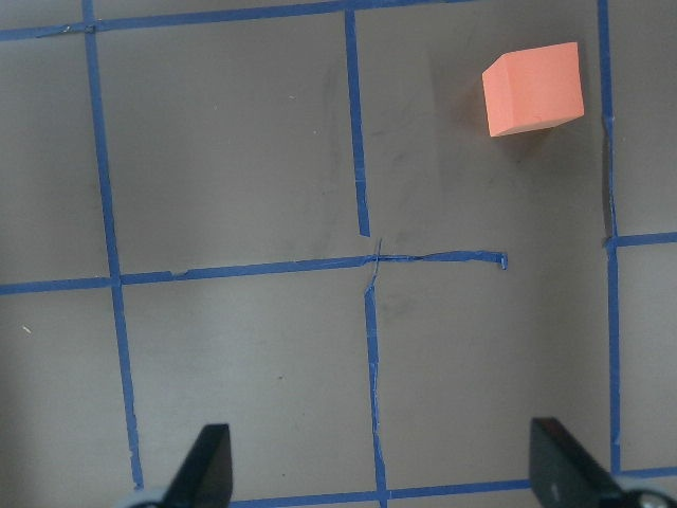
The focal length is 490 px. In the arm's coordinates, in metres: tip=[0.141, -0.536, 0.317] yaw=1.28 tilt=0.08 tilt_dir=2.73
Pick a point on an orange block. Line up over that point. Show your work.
Orange block: pixel (532, 85)
Going straight down, the gripper lands at: (353, 308)
Offset right in the image: about 0.150 m
Offset up in the image: about 0.191 m
Image right, in the arm's axes = (cos(yaw), sin(yaw)) = (cos(1.28), sin(1.28)) = (0.287, 0.958)
Image up, in the arm's axes = (-sin(yaw), cos(yaw)) = (-0.958, 0.287)
Move = offset right * image right + offset up * image up = 0.150 * (0.287, 0.958) + 0.191 * (-0.958, 0.287) = (-0.140, 0.199) m
Goal = tip + move = (0.141, -0.536) + (-0.140, 0.199) = (0.001, -0.337) m
Distance to move = sqrt((-0.140)^2 + 0.199^2) = 0.243 m
Already lined up (within 0.02 m)? 0.243 >= 0.02, so no
